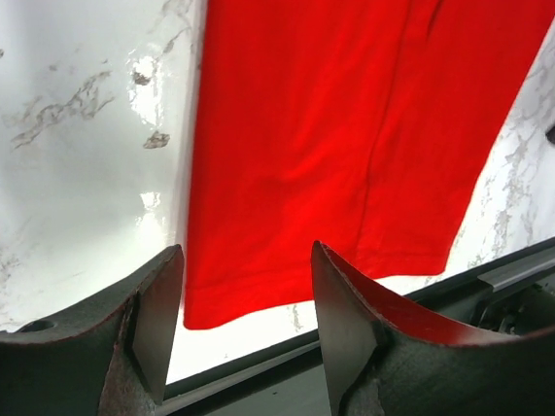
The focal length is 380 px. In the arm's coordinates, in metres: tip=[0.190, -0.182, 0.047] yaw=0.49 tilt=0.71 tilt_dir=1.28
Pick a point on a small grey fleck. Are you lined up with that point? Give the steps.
Small grey fleck: pixel (158, 140)
Where the gripper would land if lowered straight down: (208, 221)
Gap right in the image ~ -0.018 m
Gap up in the image ~ 0.039 m
Image right, in the arm's axes = (cos(yaw), sin(yaw)) = (cos(0.49), sin(0.49)) = (0.882, 0.471)
Image up, in the arm's axes = (-sin(yaw), cos(yaw)) = (-0.471, 0.882)
Move = gap right * image right + gap up * image up = -0.018 * (0.882, 0.471) + 0.039 * (-0.471, 0.882) = (-0.034, 0.026) m
New position = tip + move = (0.190, -0.182) + (-0.034, 0.026) = (0.156, -0.156) m
Length of the move = sqrt((-0.034)**2 + 0.026**2) = 0.043 m
Lined up (within 0.02 m)? 0.043 >= 0.02, so no
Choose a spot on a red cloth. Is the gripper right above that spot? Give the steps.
Red cloth: pixel (359, 89)
Where the gripper would land if lowered straight down: (208, 221)
Gap right in the image ~ 0.090 m
Gap up in the image ~ 0.053 m
Image right, in the arm's axes = (cos(yaw), sin(yaw)) = (cos(0.49), sin(0.49)) = (0.882, 0.471)
Image up, in the arm's axes = (-sin(yaw), cos(yaw)) = (-0.471, 0.882)
Move = gap right * image right + gap up * image up = 0.090 * (0.882, 0.471) + 0.053 * (-0.471, 0.882) = (0.054, 0.089) m
New position = tip + move = (0.190, -0.182) + (0.054, 0.089) = (0.244, -0.093) m
Length of the move = sqrt(0.054**2 + 0.089**2) = 0.104 m
Lined up (within 0.02 m)? 0.104 >= 0.02, so no
